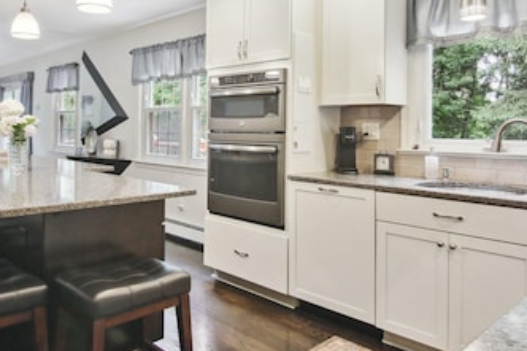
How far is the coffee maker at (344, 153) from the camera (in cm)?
318.6
